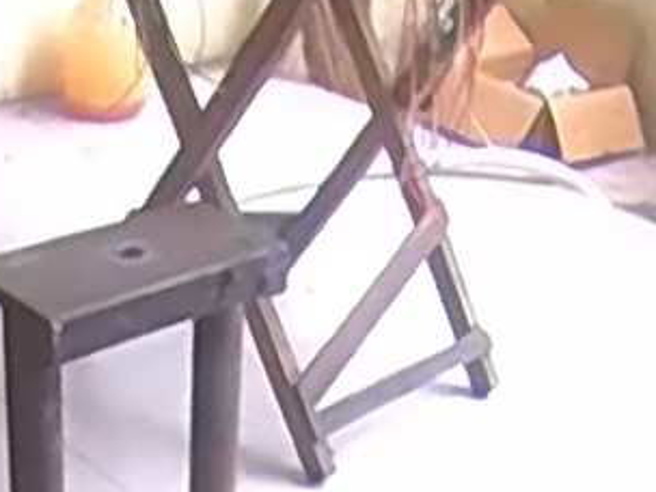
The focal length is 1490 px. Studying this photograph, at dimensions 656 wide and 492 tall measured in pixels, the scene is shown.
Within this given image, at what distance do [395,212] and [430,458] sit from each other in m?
0.36

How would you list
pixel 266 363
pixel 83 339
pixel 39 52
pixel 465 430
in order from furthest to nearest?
pixel 39 52
pixel 465 430
pixel 266 363
pixel 83 339

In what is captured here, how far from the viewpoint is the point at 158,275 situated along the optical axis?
4.089 ft

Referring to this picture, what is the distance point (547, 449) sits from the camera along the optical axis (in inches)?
76.77

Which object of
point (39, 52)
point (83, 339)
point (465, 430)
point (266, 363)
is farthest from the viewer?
point (39, 52)

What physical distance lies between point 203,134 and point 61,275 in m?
0.47

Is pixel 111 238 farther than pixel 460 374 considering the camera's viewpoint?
No

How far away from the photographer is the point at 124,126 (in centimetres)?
262.5

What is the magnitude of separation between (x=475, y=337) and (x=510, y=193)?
30.3cm

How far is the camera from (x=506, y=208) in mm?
2111

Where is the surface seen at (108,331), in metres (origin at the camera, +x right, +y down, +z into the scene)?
(-0.182, 0.071, 1.235)

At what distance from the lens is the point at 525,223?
211.0 cm

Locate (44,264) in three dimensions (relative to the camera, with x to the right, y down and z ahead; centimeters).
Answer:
(-23.4, 1.5, 122.8)

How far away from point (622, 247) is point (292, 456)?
0.69 meters

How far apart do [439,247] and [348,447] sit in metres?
0.29

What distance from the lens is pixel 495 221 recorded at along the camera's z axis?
80.96 inches

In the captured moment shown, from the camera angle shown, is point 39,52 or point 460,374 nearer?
point 460,374

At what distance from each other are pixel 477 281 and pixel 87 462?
56.8cm

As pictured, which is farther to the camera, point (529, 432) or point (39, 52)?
point (39, 52)

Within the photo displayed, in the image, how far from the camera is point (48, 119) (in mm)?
2592

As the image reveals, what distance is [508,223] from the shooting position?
208.0 centimetres

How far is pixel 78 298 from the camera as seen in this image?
120.0cm

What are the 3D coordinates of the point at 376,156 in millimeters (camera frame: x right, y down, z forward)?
(65, -120, 2006)
